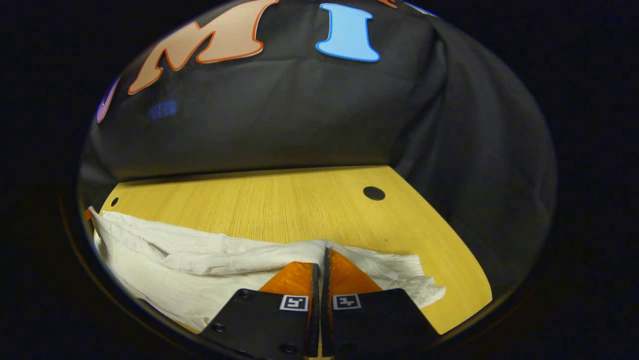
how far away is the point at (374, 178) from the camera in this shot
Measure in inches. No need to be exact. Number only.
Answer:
17
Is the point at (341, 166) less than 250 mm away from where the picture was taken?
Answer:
no
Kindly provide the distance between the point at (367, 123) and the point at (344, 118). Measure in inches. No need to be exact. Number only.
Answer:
3
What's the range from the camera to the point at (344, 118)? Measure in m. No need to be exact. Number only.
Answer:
0.34
